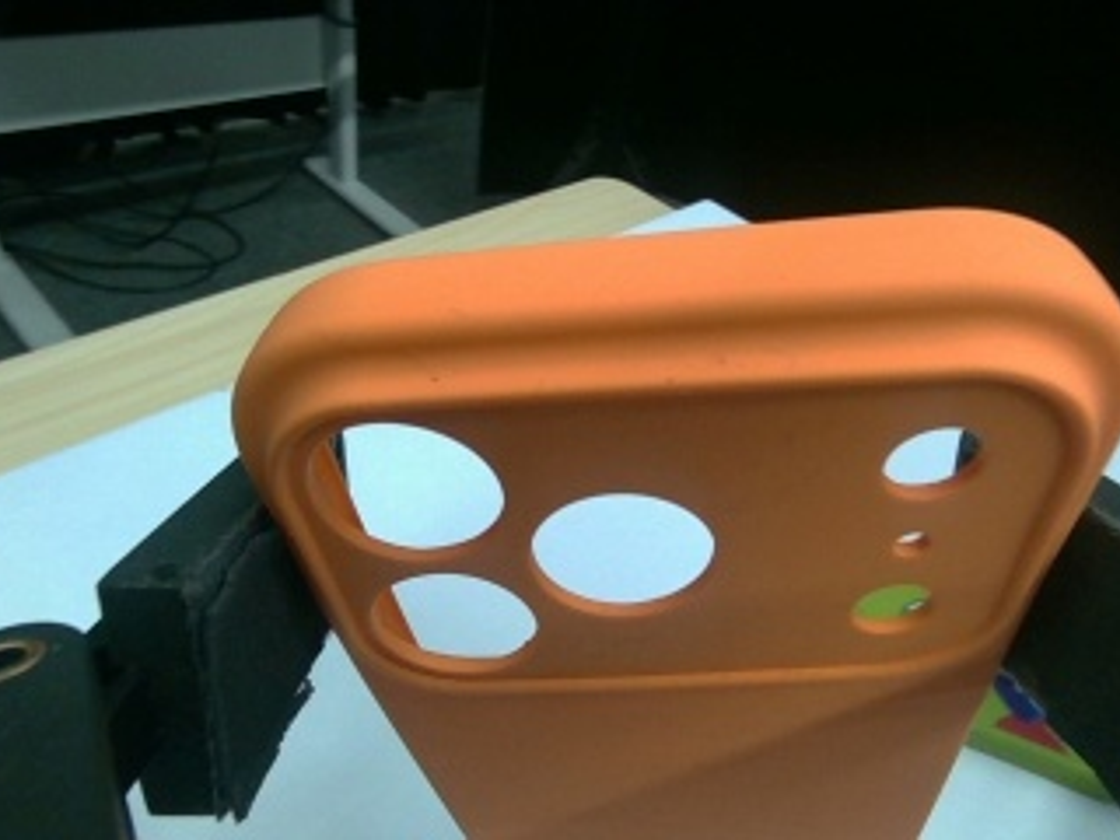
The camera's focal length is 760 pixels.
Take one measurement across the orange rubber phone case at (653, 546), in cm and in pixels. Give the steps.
True size ~ 7.1 cm
Edges: (309, 578), (1079, 508)
Size in the image = sqrt((1079 - 309)**2 + (578 - 508)**2) = 773 px
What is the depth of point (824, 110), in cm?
111.6
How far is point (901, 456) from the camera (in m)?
0.409
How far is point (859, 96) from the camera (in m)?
1.054
